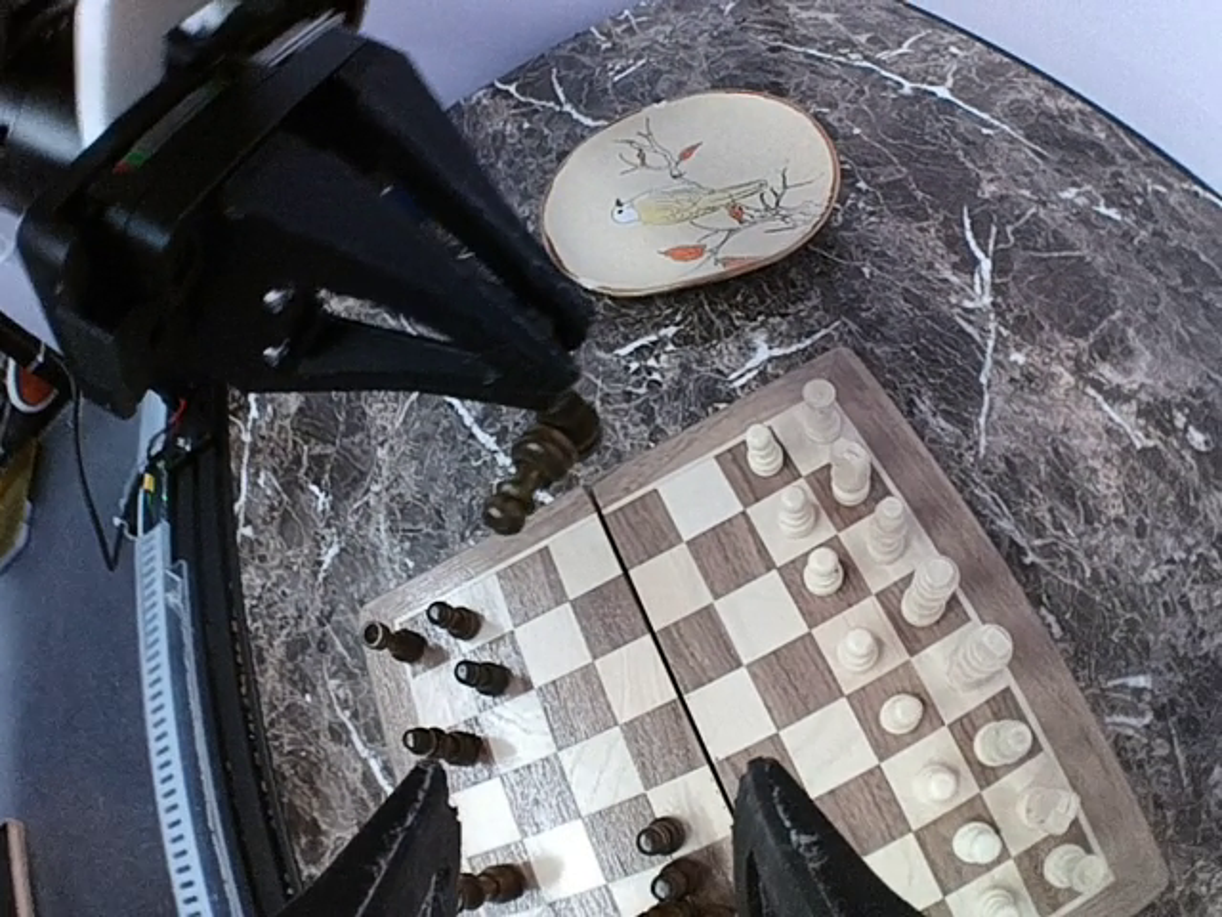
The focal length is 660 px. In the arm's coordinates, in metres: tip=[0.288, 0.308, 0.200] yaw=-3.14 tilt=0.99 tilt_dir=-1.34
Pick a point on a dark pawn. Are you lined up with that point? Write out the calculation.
Dark pawn: at (461, 621)
Where the gripper would land if lowered straight down: (741, 786)
Offset right in the picture ≈ -0.120 m
Offset up in the picture ≈ 0.077 m
Picture right, in the arm's axes = (cos(yaw), sin(yaw)) = (cos(-3.14), sin(-3.14)) = (-1.000, -0.002)
Picture up, in the arm's axes = (-sin(yaw), cos(yaw)) = (0.002, -1.000)
Move = offset right × picture right + offset up × picture up = -0.120 × (-1.000, -0.002) + 0.077 × (0.002, -1.000) = (0.120, -0.077) m
New position = tip + move = (0.288, 0.308) + (0.120, -0.077) = (0.408, 0.231) m
Distance to move = √(0.120² + (-0.077)²) = 0.143 m
Lined up (within 0.02 m)? 0.143 ≥ 0.02, so no
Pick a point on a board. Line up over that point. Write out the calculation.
Board: at (694, 553)
Where the gripper would land if lowered straight down: (741, 786)
Offset right in the picture ≈ -0.012 m
Offset up in the picture ≈ 0.101 m
Picture right, in the arm's axes = (cos(yaw), sin(yaw)) = (cos(-3.14), sin(-3.14)) = (-1.000, -0.002)
Picture up, in the arm's axes = (-sin(yaw), cos(yaw)) = (0.002, -1.000)
Move = offset right × picture right + offset up × picture up = -0.012 × (-1.000, -0.002) + 0.101 × (0.002, -1.000) = (0.012, -0.101) m
New position = tip + move = (0.288, 0.308) + (0.012, -0.101) = (0.300, 0.207) m
Distance to move = √(0.012² + (-0.101)²) = 0.102 m
Lined up before moving (within 0.02 m)? 0.102 ≥ 0.02, so no
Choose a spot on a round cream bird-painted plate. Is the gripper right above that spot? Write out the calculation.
Round cream bird-painted plate: at (707, 186)
Where the gripper would land if lowered straight down: (741, 786)
Offset right in the picture ≈ 0.018 m, after correcting for the viewing angle (in raw pixels, the point is left of the landing spot)
Offset up in the picture ≈ 0.352 m
Picture right, in the arm's axes = (cos(yaw), sin(yaw)) = (cos(-3.14), sin(-3.14)) = (-1.000, -0.002)
Picture up, in the arm's axes = (-sin(yaw), cos(yaw)) = (0.002, -1.000)
Move = offset right × picture right + offset up × picture up = 0.018 × (-1.000, -0.002) + 0.352 × (0.002, -1.000) = (-0.017, -0.352) m
New position = tip + move = (0.288, 0.308) + (-0.017, -0.352) = (0.271, -0.044) m
Distance to move = √((-0.017)² + (-0.352)²) = 0.352 m
Lined up (within 0.02 m)? 0.352 ≥ 0.02, so no
